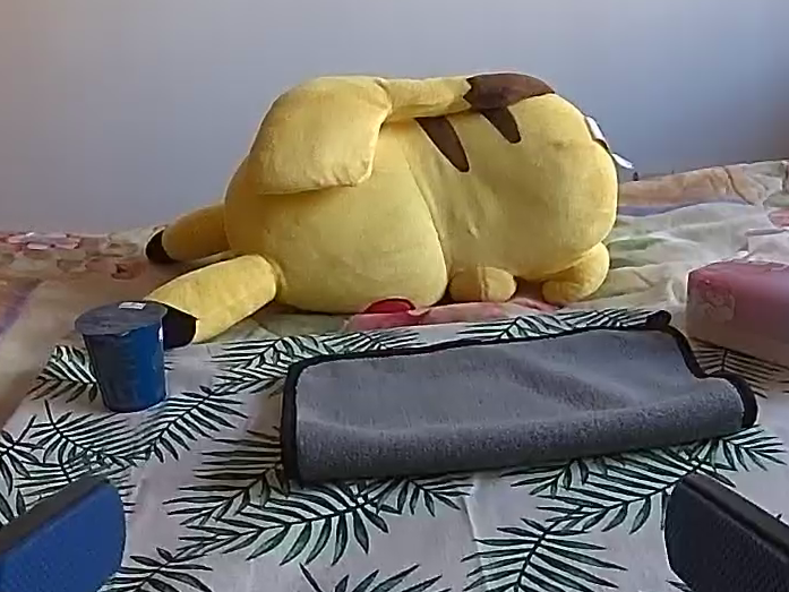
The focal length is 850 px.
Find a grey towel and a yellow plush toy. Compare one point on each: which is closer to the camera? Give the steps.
Grey towel: at (459, 405), depth ≈ 54.7 cm
Yellow plush toy: at (370, 191), depth ≈ 76.5 cm
Compare the depths: 54.7 < 76.5
Answer: grey towel
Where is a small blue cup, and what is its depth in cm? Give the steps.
Pixel: (125, 344)
Opposite edges: (121, 302), (121, 411)
Size in pixels = 411 - 302 = 109 px
True size ≈ 7.9 cm
Depth = focal length · true size / size in pixels = 850 · 7.9 / 109 = 61.6 cm
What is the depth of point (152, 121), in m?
1.777
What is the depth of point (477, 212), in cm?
79.1
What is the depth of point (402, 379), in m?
0.592
